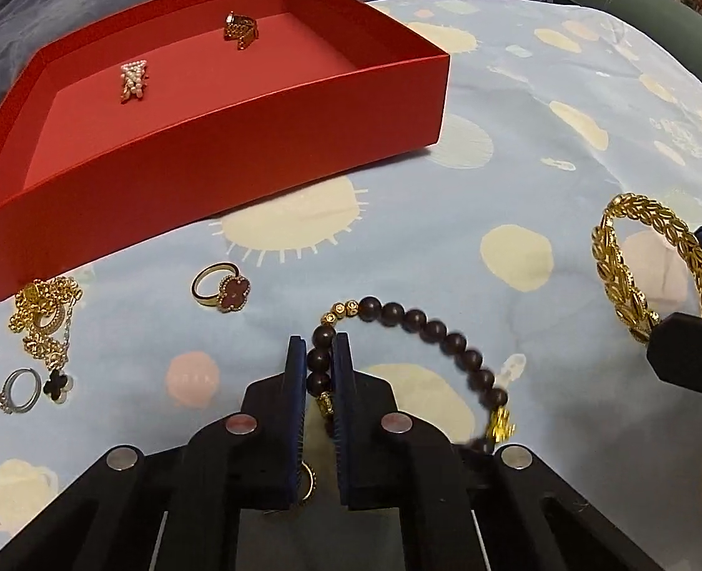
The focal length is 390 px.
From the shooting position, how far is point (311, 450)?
110 mm

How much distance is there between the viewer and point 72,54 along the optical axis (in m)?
0.223

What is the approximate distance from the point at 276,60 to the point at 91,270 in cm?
18.7

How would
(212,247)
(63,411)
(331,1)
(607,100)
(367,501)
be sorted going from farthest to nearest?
1. (607,100)
2. (331,1)
3. (212,247)
4. (63,411)
5. (367,501)

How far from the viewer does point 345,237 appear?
0.507ft

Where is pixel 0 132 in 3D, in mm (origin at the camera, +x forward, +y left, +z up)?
(150, 214, 89)

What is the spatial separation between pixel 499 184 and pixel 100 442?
20.0cm

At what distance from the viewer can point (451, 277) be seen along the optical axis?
0.476 ft

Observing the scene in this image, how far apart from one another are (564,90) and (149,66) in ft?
1.067

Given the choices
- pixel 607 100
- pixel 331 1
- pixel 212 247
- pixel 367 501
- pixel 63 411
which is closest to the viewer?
pixel 367 501

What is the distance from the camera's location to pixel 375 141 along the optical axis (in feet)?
0.528

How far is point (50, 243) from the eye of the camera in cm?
12.5

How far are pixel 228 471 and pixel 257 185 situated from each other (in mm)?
118

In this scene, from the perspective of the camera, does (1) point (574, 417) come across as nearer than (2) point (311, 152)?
Yes

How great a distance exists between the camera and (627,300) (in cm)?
8.1

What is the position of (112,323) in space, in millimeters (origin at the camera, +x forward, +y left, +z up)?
(130, 92, -17)

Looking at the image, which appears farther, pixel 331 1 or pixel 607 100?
pixel 607 100

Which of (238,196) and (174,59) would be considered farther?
(174,59)

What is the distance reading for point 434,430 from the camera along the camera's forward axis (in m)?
0.079

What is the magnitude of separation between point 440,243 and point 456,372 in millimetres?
54

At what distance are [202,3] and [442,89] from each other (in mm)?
246

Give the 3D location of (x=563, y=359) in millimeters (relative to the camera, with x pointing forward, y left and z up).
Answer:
(126, -79, -28)

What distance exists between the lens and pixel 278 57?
0.775 feet
